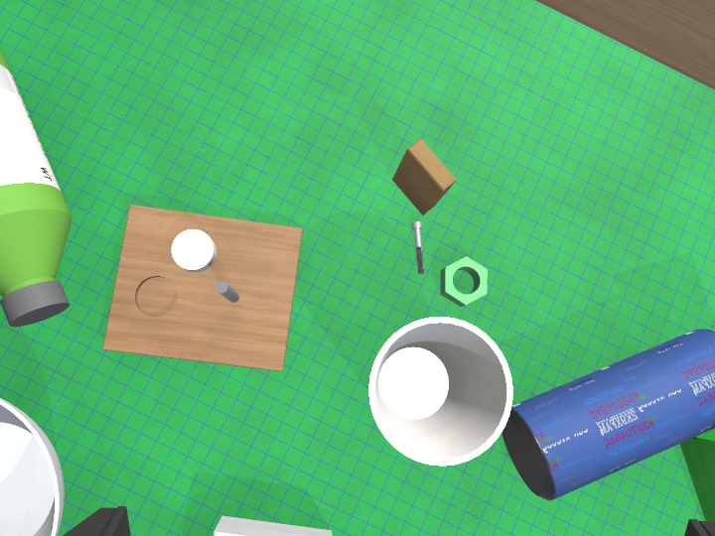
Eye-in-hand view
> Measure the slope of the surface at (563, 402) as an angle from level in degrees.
55 degrees.
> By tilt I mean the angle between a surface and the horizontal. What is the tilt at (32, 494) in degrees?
0 degrees.
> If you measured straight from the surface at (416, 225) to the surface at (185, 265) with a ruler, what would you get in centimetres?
14.0 cm.
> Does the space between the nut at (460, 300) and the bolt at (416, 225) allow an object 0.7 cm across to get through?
Yes.
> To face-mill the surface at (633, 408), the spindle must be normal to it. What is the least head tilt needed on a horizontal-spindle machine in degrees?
75 degrees.
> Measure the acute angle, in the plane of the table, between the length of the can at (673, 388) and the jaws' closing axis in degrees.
22 degrees.
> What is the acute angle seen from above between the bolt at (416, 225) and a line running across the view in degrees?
86 degrees.
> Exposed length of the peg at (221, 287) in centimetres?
5.1 cm.
